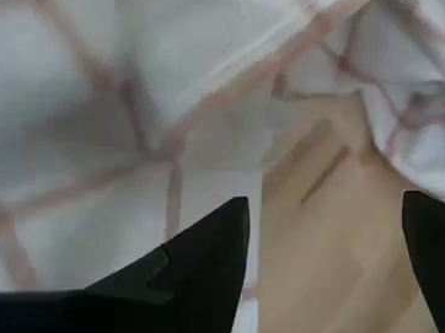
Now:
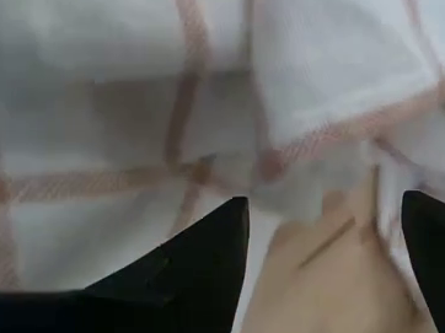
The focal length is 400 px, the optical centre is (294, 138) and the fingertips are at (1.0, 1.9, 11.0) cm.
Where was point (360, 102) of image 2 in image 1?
[227, 68]
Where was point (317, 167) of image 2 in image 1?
[238, 125]
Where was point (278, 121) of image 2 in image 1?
[163, 109]
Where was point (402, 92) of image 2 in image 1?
[270, 44]
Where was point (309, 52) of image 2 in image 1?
[169, 45]
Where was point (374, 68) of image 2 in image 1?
[233, 35]
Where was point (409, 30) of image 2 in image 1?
out of view
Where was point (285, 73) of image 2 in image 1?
[156, 69]
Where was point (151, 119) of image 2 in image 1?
[113, 125]
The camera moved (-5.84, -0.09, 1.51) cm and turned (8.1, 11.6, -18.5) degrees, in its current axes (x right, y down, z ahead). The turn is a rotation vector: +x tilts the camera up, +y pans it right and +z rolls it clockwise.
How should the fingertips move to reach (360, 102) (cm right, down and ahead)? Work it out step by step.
Match in image 1: (227, 68)
Lens distortion: small
Corrected for the turn = (227, 68) rotated by (-8.1, -11.6, 18.5) degrees = (161, 91)
Parallax in x = 161 − 360 = -199 px
Pixels from centre = 161 − 294 = -133 px
Depth = (focal length × move right − pixels from centre × move ahead) / parallax = (400 × (-5.84) − (-133) × 1.51) / (-199) = (-2336 − (-200.83)) / (-199) = -2135.17 / (-199) = 10.7 cm
Right of the camera = (x − centre x) × depth / focal length = (360 − 294) × 10.7 / 400 = 1.8 cm
Down from the camera = (y − centre y) × depth / focal length = (102 − 138) × 10.7 / 400 = -1.0 cm
Offset = (right, down, depth) − fingertips = (1.8, -1.0, 10.7) − (1.0, 1.9, 11.0) = (0.8, -2.9, -0.3) cm
Between the fingers? no
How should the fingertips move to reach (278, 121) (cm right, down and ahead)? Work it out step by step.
Match in image 1: (163, 109)
Lens distortion: small
Corrected for the turn = (163, 109) rotated by (-8.1, -11.6, 18.5) degrees = (77, 108)
Parallax in x = 77 − 278 = -201 px
Pixels from centre = 77 − 294 = -217 px
Depth = (focal length × move right − pixels from centre × move ahead) / parallax = (400 × (-5.84) − (-217) × 1.51) / (-201) = (-2336 − (-327.67)) / (-201) = -2008.33 / (-201) = 10.0 cm
Right of the camera = (x − centre x) × depth / focal length = (278 − 294) × 10.0 / 400 = -0.4 cm
Down from the camera = (y − centre y) × depth / focal length = (121 − 138) × 10.0 / 400 = -0.4 cm
Offset = (right, down, depth) − fingertips = (-0.4, -0.4, 10.0) − (1.0, 1.9, 11.0) = (-1.4, -2.3, -1.0) cm
Between the fingers? no
